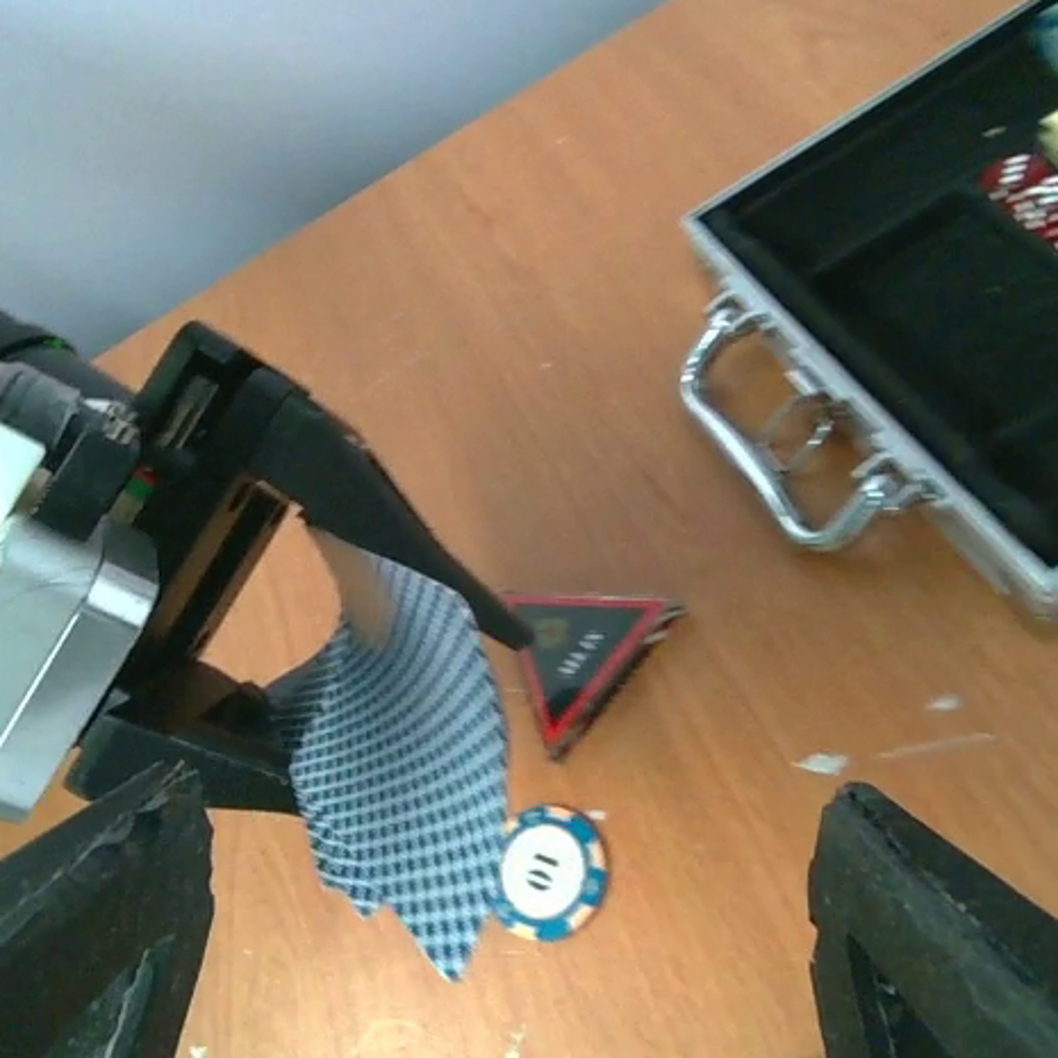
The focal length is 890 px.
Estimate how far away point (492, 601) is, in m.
0.207
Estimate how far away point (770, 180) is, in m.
0.354
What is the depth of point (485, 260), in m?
0.453
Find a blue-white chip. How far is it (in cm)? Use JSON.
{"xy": [556, 865], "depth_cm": 27.4}
